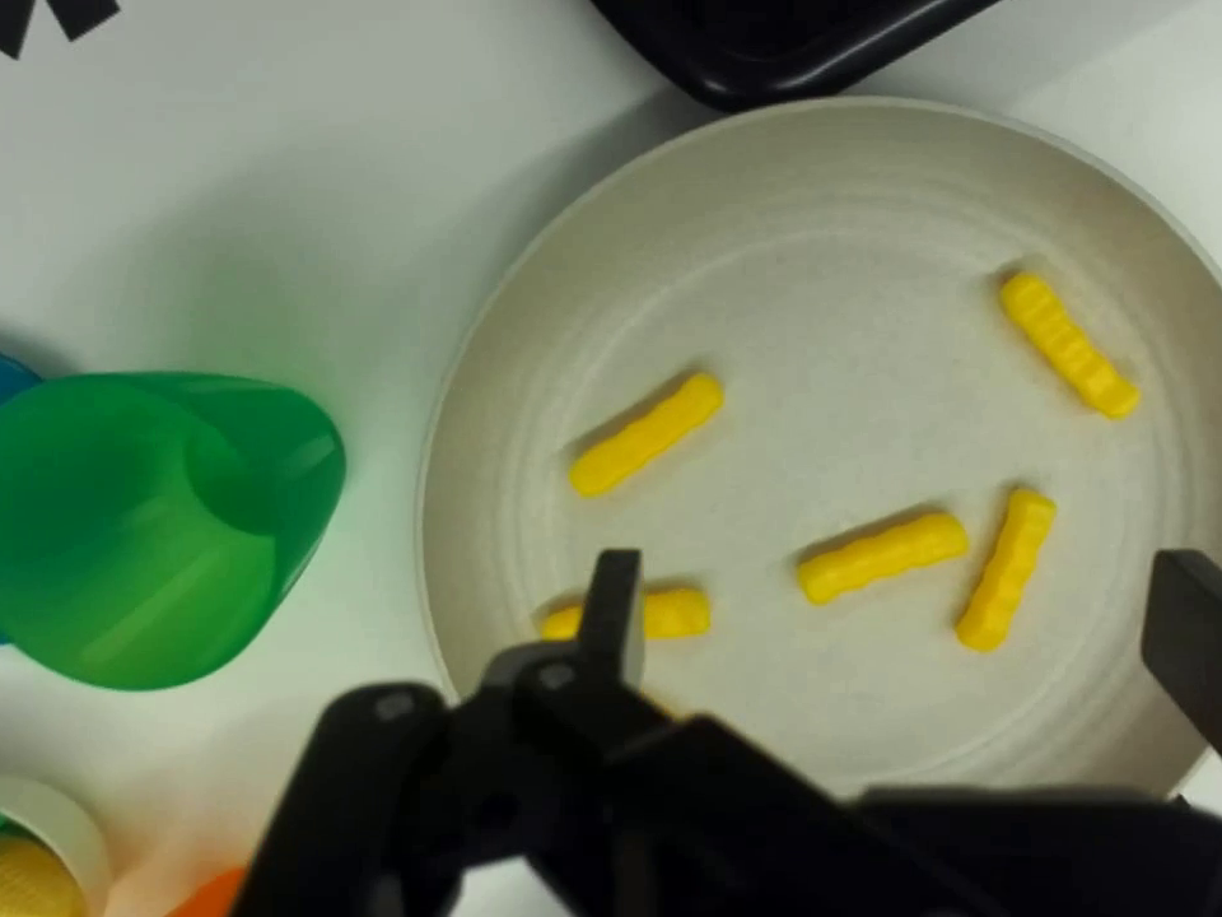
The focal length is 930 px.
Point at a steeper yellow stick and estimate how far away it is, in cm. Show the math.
Location: (1006, 571)
Endpoints: (973, 648), (1038, 493)
Apparent span = sqrt((1038 - 973)**2 + (648 - 493)**2) = 168 px
True span ~ 5.3 cm
Distance from the camera = focal length * true span / apparent span = 930 * 5.3 / 168 = 29.3 cm
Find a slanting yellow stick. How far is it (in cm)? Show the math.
Location: (882, 557)
Endpoints: (799, 584), (963, 527)
Apparent span = sqrt((963 - 799)**2 + (584 - 527)**2) = 174 px
True span ~ 5.4 cm
Distance from the camera = focal length * true span / apparent span = 930 * 5.4 / 174 = 28.9 cm
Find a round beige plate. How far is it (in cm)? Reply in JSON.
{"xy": [857, 320], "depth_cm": 28.3}
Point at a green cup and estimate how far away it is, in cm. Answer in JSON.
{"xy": [134, 536], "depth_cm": 27.4}
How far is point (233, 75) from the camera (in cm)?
27.3
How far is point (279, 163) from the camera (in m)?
0.279
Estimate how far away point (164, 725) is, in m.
0.322
